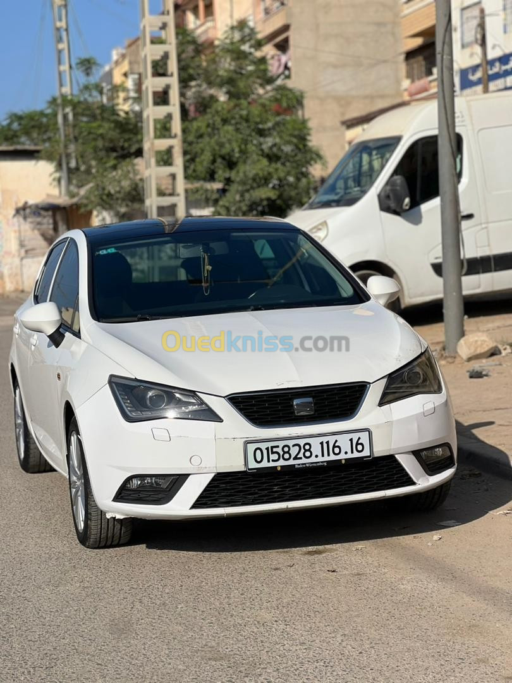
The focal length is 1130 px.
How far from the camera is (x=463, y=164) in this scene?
13.6 metres

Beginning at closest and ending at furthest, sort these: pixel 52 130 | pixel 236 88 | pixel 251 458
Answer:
1. pixel 251 458
2. pixel 236 88
3. pixel 52 130

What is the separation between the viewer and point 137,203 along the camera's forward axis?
3616cm

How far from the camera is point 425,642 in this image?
13.0ft

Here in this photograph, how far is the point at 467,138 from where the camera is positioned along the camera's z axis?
13.6m

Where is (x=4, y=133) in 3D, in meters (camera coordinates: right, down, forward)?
(-12.33, -10.17, 55.53)

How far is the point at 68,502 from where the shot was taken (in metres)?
6.70

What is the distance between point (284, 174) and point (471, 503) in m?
27.2

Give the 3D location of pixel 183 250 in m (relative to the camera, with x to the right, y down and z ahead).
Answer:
(-0.41, -0.52, 6.45)

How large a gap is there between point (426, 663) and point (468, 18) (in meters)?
30.6

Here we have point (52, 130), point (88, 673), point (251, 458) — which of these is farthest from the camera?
point (52, 130)

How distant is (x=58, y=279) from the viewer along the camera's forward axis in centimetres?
703

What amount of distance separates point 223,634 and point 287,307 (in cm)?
221

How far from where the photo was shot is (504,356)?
431 inches

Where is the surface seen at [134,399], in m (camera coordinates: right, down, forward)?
(-0.54, 0.26, 5.08)

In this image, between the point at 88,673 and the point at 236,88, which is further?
the point at 236,88

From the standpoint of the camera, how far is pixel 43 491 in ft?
23.2

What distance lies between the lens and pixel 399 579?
15.6 ft

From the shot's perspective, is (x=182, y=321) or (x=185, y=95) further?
(x=185, y=95)

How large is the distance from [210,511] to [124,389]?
669 millimetres

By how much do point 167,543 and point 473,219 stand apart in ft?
29.1

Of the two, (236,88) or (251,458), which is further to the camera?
(236,88)

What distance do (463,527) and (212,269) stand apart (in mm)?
1976
